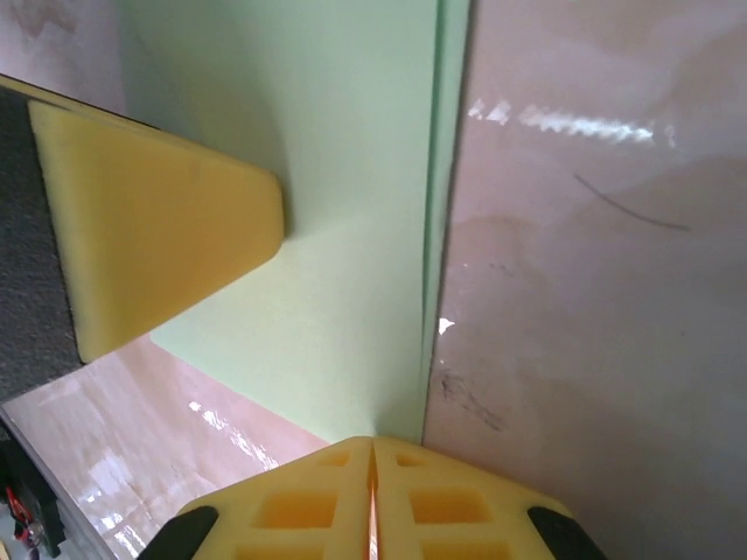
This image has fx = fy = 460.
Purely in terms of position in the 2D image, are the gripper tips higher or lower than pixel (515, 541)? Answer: higher
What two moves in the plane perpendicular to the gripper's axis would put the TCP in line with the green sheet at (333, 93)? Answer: left by 0.007 metres, then up by 0.068 metres
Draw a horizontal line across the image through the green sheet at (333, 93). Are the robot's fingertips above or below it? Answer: below
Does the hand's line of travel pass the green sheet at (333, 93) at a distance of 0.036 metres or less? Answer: no
